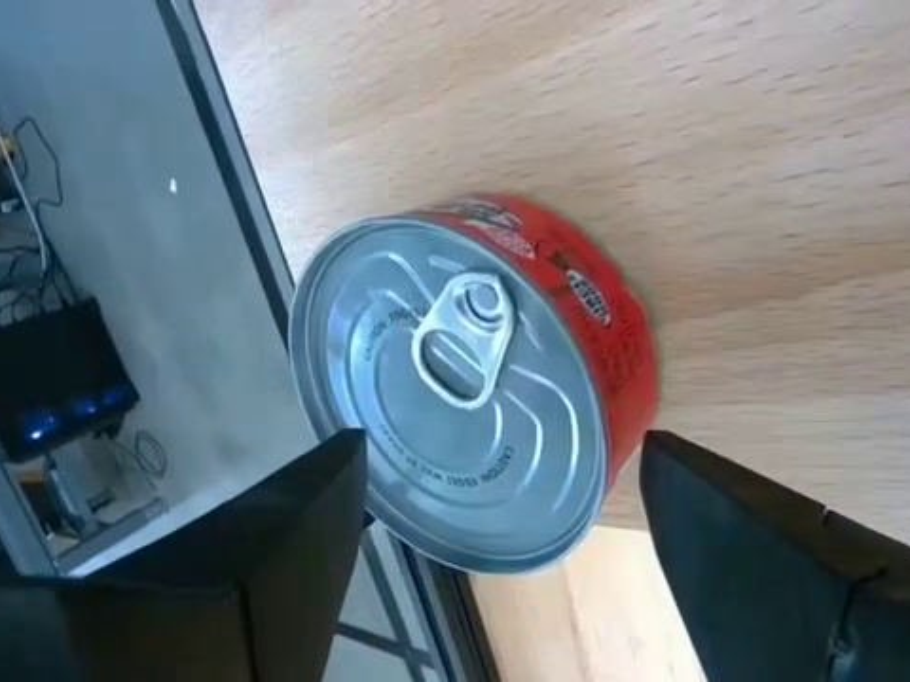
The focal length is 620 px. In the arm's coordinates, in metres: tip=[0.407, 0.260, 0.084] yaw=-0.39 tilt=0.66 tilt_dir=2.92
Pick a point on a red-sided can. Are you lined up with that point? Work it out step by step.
Red-sided can: at (469, 406)
Going straight down, the gripper lands at: (550, 419)
Error right in the picture ≈ -0.018 m
Error up in the picture ≈ -0.003 m
Picture right, in the arm's axes = (cos(yaw), sin(yaw)) = (cos(-0.39), sin(-0.39)) = (0.925, -0.380)
Picture up, in the arm's axes = (-sin(yaw), cos(yaw)) = (0.380, 0.925)
Move = error right × picture right + error up × picture up = -0.018 × (0.925, -0.380) + (-0.003) × (0.380, 0.925) = (-0.018, 0.004) m
Goal = tip + move = (0.407, 0.260) + (-0.018, 0.004) = (0.389, 0.264) m
Distance to move = √((-0.018)² + 0.004²) = 0.018 m
Lined up (within 0.02 m)? 0.018 < 0.02, so yes
